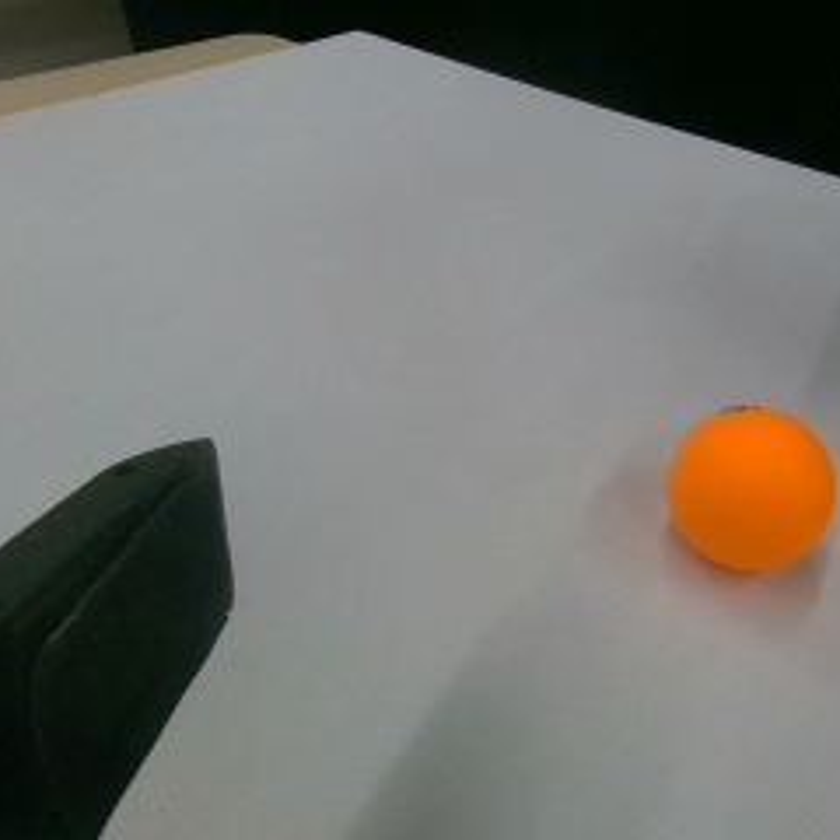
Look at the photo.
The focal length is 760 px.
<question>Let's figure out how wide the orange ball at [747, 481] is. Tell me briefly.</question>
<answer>The estimated width of the orange ball at [747, 481] is 3.8 centimeters.</answer>
